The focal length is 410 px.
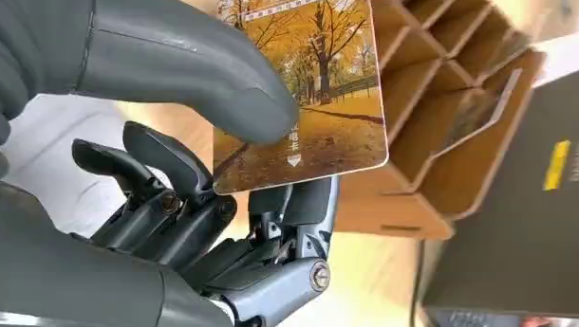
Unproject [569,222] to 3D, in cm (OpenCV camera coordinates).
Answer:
(25.7, 5.4, 36.9)

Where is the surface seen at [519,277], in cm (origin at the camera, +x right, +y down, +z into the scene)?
(20.9, 10.4, 36.5)

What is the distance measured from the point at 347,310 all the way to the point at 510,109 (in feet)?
0.70

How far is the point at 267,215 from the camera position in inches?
5.62

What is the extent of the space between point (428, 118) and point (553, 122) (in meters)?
0.31

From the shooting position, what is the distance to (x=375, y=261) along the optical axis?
396 mm

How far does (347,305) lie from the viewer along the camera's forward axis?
1.193 feet

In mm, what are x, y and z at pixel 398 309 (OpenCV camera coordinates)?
(113, 153, 420)

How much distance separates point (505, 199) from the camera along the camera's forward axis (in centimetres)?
45.9

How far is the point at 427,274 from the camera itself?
0.45 metres

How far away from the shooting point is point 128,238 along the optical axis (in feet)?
0.49

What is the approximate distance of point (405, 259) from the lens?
0.43 m

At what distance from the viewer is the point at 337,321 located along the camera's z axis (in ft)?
1.16

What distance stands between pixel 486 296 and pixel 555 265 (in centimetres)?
6.6

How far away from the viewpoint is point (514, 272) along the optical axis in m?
0.37
